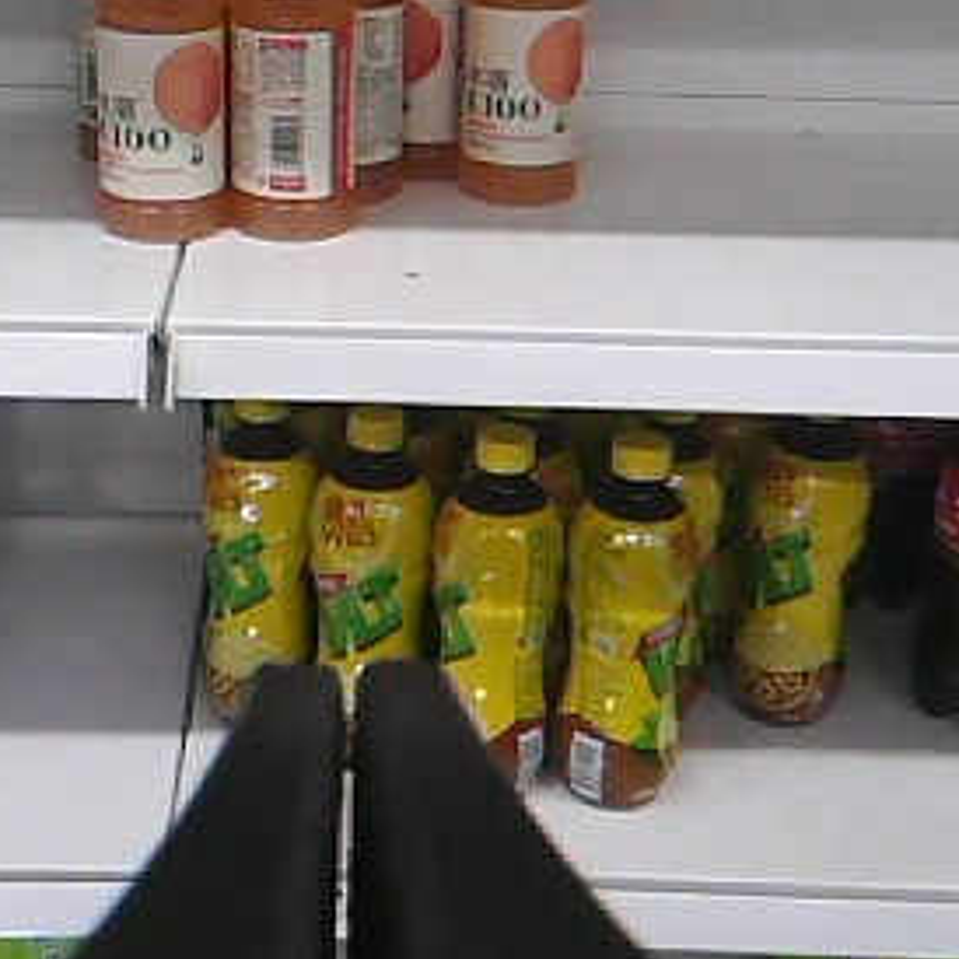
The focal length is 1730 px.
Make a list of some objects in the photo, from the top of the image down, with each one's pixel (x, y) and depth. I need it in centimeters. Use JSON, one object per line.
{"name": "yellow bottle", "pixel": [260, 481], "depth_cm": 92.6}
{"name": "yellow bottle", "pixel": [372, 512], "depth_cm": 90.0}
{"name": "yellow bottle", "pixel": [498, 544], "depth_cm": 87.9}
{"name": "yellow bottle", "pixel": [631, 547], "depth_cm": 87.3}

